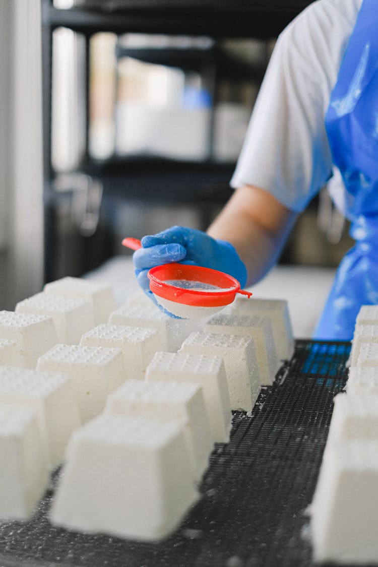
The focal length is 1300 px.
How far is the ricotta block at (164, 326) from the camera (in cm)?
125.6
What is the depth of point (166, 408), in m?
1.023
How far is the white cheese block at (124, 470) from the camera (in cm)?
95.5
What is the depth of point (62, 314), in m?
1.278
